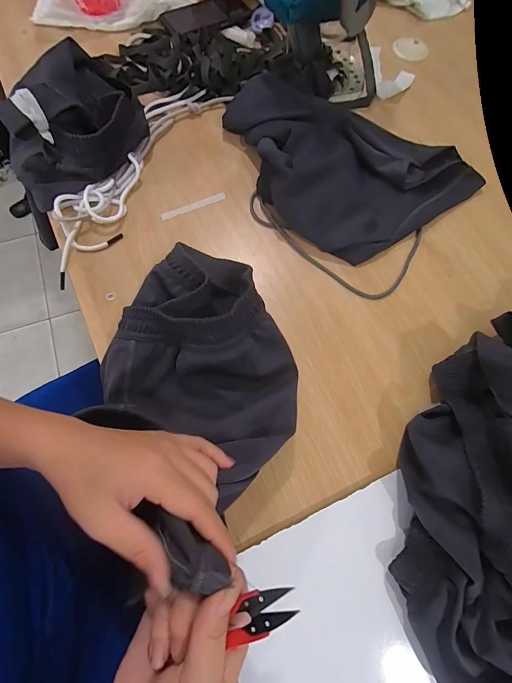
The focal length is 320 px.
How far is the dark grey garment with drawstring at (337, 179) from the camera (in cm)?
46.6
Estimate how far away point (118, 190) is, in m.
0.46
